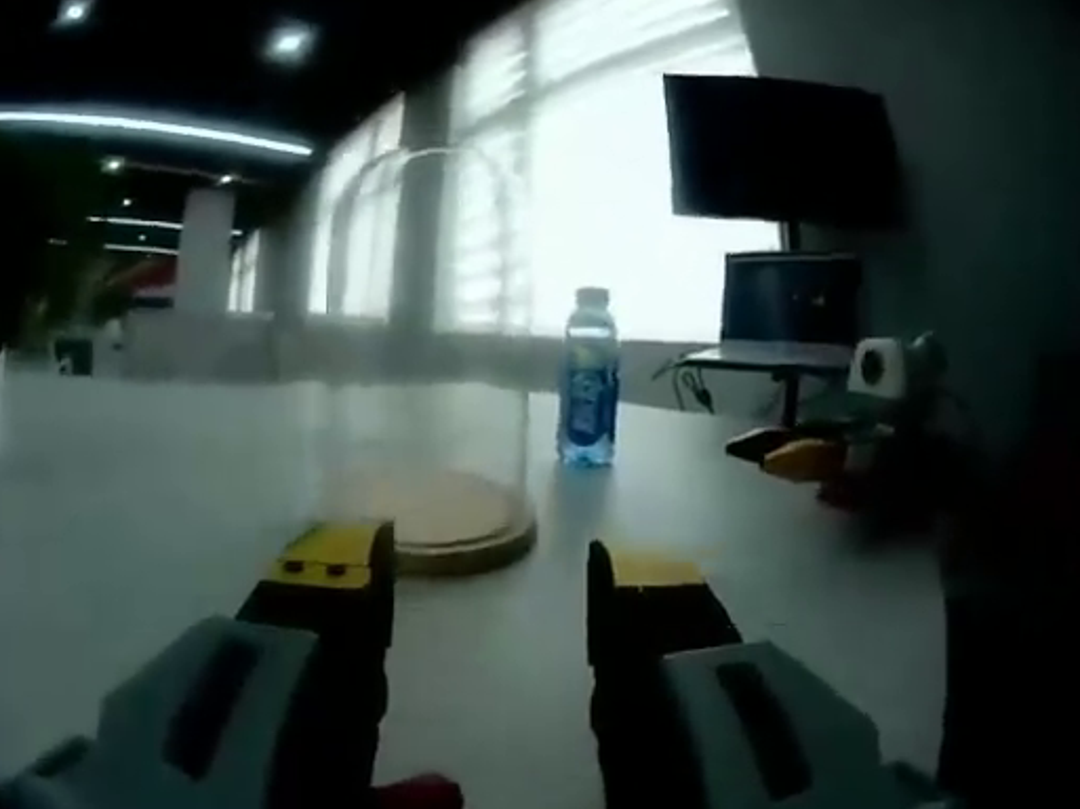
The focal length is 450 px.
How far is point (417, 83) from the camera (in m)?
2.781
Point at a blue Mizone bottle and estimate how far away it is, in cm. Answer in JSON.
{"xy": [586, 439], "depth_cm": 52.2}
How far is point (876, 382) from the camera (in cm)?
26.3
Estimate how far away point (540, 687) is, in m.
0.150
